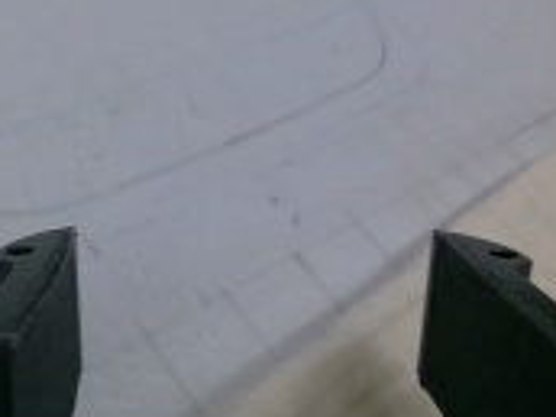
the point at column 14, row 347 z distance from camera: 0.066 meters
Distance (the point at column 299, row 198, the point at column 14, row 347): 0.105 meters
farther from camera (the point at column 276, row 182 vs the point at column 208, row 33): the point at column 208, row 33
depth reading for the point at column 444, row 101: 0.207 meters
depth at the point at column 341, row 82: 0.198 meters
direct distance the point at column 444, row 101–the point at column 276, row 182: 0.067 meters
the point at column 544, row 341 depth value: 0.078 meters
the point at column 299, row 198 camera depth: 0.166 meters
